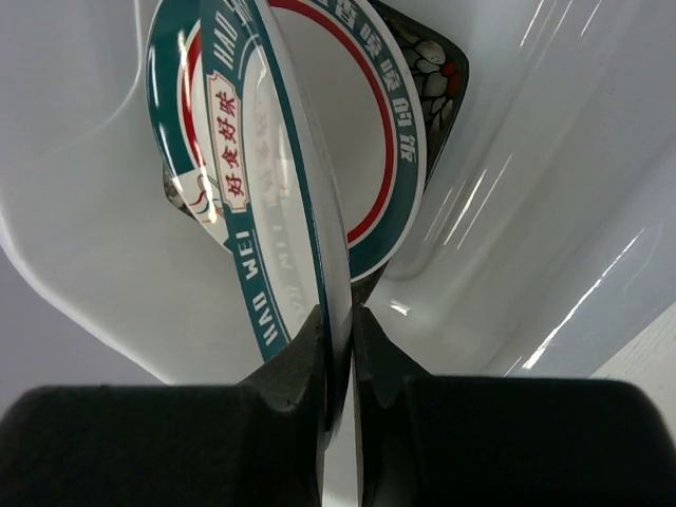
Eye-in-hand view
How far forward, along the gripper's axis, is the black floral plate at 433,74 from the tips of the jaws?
Along where the gripper points, the separation between its tips and the black floral plate at 433,74 is 12.3 centimeters.

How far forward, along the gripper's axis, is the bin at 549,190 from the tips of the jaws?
Along where the gripper points, the separation between its tips and the bin at 549,190 is 10.0 centimeters.

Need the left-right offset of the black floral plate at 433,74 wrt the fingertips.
Laterally, the black floral plate at 433,74 lies away from the gripper tips by 4.8 centimeters right.

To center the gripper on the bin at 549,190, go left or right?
Relative to the gripper, the bin at 549,190 is on the right.

